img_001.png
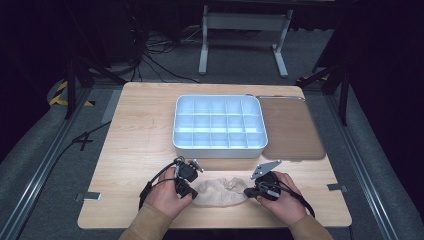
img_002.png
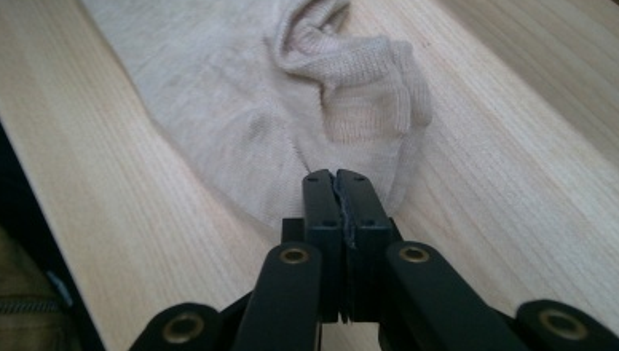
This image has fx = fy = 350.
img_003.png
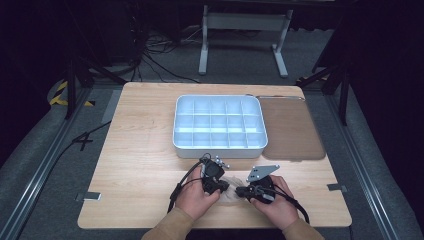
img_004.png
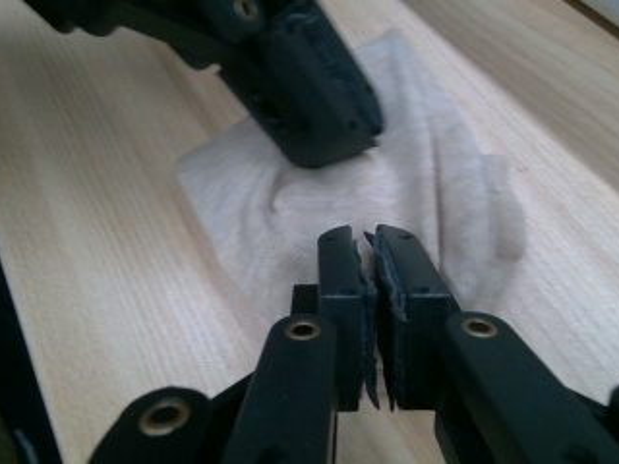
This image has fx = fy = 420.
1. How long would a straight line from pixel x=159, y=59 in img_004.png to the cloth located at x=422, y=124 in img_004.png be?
From pixel x=159, y=59 in img_004.png to the cloth located at x=422, y=124 in img_004.png it is 0.120 m.
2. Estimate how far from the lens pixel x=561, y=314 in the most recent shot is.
Pixel x=561, y=314 in the most recent shot appears at a camera distance of 0.112 m.
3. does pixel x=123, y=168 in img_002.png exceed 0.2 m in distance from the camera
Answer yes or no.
no
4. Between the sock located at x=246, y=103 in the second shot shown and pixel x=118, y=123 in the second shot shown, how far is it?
From pixel x=118, y=123 in the second shot shown to the sock located at x=246, y=103 in the second shot shown it is 0.055 m.
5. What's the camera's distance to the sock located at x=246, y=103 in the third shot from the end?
From where the picture was taken, the sock located at x=246, y=103 in the third shot from the end is about 0.132 m away.
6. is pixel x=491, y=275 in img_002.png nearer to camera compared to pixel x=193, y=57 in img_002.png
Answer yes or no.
yes
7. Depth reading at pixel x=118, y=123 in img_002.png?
Pixel x=118, y=123 in img_002.png appears at a camera distance of 0.141 m.
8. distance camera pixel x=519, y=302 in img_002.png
From the lens, pixel x=519, y=302 in img_002.png is about 0.109 m away.
